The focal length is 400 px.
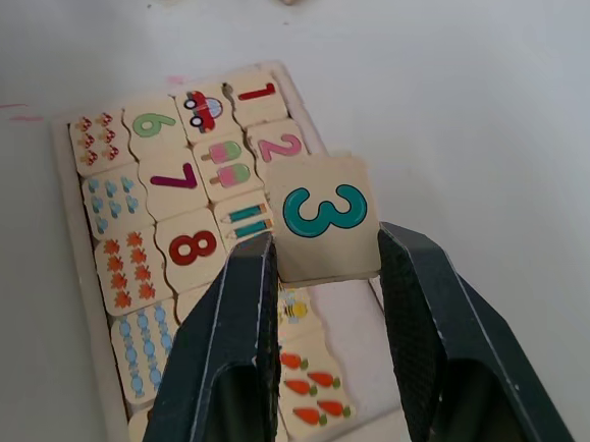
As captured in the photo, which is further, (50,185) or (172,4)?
(172,4)

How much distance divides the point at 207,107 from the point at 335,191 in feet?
0.44

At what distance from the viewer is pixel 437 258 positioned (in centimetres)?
7.6

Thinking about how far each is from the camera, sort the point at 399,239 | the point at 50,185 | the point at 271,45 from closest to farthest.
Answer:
1. the point at 399,239
2. the point at 50,185
3. the point at 271,45

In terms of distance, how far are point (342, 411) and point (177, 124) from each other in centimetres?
15.7

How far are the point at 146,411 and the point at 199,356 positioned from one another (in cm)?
11.5

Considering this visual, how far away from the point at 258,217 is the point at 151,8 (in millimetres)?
160

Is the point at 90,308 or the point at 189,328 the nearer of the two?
the point at 189,328

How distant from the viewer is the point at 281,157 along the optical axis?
0.657ft

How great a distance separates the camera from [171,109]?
209mm

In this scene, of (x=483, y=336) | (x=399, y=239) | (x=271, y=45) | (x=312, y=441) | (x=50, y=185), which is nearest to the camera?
(x=483, y=336)

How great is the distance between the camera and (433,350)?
0.06m

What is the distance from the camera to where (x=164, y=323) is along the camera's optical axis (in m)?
0.17

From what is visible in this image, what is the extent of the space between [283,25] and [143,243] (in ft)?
0.52

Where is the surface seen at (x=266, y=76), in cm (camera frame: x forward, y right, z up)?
(22.0, -1.6, 8.0)

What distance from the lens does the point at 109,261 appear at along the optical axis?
0.575ft

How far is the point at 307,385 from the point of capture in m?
0.16

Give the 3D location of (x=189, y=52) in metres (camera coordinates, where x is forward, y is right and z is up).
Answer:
(0.230, -0.062, 0.099)

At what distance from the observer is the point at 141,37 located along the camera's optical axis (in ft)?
0.76

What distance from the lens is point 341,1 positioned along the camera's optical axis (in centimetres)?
25.3

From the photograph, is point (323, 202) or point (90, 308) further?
point (90, 308)

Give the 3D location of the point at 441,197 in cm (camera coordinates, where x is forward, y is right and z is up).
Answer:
(20.0, 7.3, 1.2)

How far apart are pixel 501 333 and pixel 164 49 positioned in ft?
0.76
